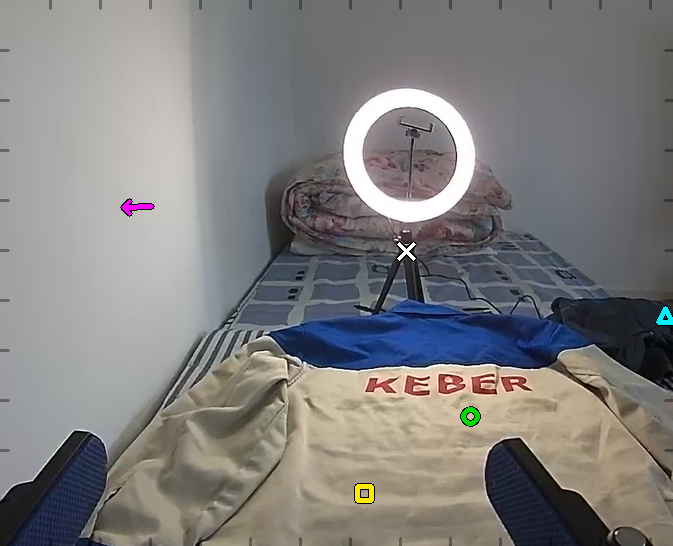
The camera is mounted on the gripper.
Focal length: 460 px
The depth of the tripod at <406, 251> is 0.953 m.
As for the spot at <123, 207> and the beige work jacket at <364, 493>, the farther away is the spot at <123, 207>.
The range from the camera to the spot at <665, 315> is 0.776 m.
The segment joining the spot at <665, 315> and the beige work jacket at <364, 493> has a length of 0.751 m.
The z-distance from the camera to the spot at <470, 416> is 0.612 m.
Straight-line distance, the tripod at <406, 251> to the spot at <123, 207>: 0.577 m.
